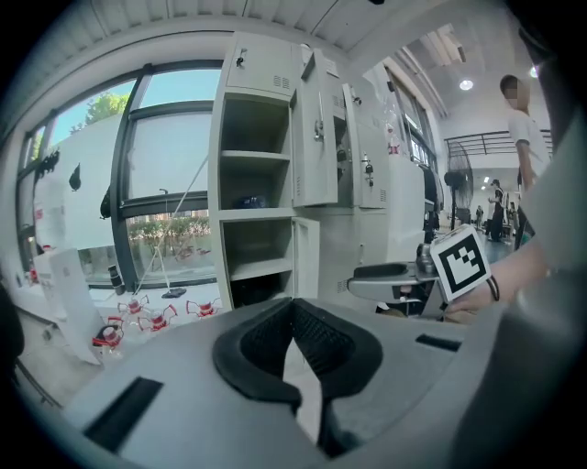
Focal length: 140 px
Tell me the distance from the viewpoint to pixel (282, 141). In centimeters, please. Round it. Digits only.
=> 56
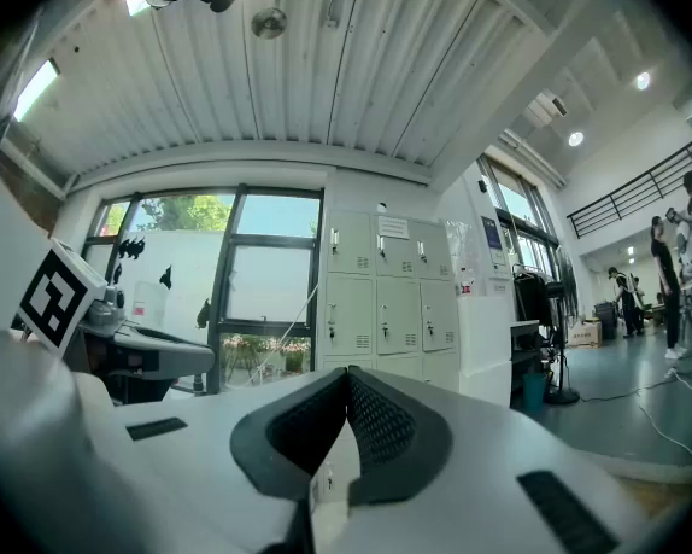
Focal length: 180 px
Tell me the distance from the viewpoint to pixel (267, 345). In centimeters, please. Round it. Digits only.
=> 153
